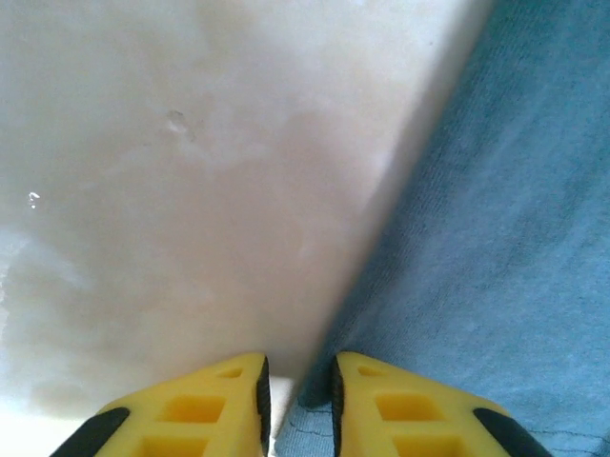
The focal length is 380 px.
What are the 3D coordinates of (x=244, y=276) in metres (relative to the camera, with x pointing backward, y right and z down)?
(-0.077, -0.011, 0.009)

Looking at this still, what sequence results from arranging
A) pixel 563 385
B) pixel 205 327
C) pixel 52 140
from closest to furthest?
pixel 52 140 < pixel 205 327 < pixel 563 385

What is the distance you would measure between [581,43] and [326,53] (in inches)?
1.90

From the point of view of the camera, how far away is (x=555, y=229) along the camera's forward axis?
3.37 inches

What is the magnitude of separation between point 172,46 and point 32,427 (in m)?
0.086

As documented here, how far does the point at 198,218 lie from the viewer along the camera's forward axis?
70mm

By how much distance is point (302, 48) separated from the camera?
6.1 centimetres

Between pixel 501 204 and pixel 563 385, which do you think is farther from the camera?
pixel 563 385

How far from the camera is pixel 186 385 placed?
0.073 meters

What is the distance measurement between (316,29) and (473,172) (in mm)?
41

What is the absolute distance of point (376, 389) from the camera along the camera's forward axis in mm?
71

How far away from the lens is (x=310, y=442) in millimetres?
101

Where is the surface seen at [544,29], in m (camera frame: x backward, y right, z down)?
(-0.066, 0.044, -0.036)

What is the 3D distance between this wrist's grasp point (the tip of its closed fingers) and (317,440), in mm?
24

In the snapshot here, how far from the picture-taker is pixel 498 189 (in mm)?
78

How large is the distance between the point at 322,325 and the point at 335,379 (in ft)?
0.043

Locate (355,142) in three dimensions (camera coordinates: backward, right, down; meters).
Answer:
(-0.070, 0.010, -0.017)

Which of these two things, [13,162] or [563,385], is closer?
[13,162]

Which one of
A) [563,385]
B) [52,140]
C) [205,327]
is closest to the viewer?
[52,140]

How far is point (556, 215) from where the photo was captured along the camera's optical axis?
84mm

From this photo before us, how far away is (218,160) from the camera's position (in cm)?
6.6

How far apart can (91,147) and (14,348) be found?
4.5 centimetres

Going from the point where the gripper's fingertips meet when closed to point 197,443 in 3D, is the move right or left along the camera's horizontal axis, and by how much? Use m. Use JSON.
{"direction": "left", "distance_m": 0.017}

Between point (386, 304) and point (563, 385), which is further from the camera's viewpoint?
point (563, 385)

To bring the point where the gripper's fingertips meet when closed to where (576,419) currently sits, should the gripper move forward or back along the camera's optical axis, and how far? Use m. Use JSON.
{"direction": "forward", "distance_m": 0.027}

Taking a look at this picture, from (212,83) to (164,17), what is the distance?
0.037 ft

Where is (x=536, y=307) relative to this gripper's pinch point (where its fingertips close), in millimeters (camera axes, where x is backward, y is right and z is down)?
(-2, 60, -15)
